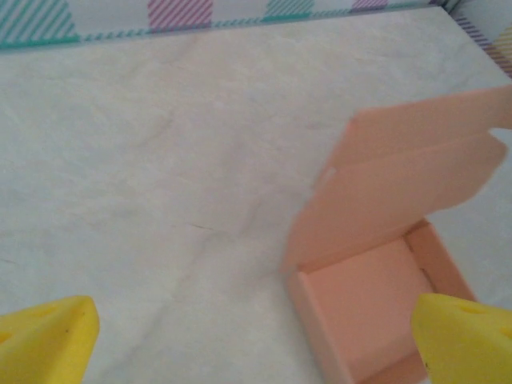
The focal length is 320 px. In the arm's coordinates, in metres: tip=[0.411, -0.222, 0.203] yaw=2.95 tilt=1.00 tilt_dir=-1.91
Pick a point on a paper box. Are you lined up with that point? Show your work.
Paper box: pixel (365, 252)
Spot straight below the gripper: (200, 352)
Error right in the picture ~ 0.158 m
Error up in the picture ~ 0.092 m
Picture right, in the arm's axes = (cos(yaw), sin(yaw)) = (cos(2.95), sin(2.95)) = (-0.982, 0.190)
Picture up, in the arm's axes = (-sin(yaw), cos(yaw)) = (-0.190, -0.982)
Move = error right * picture right + error up * picture up = 0.158 * (-0.982, 0.190) + 0.092 * (-0.190, -0.982) = (-0.173, -0.060) m
Goal = tip + move = (0.411, -0.222) + (-0.173, -0.060) = (0.238, -0.282) m
Length of the move = sqrt((-0.173)**2 + (-0.060)**2) = 0.183 m
Lined up (within 0.02 m)? 0.183 >= 0.02, so no
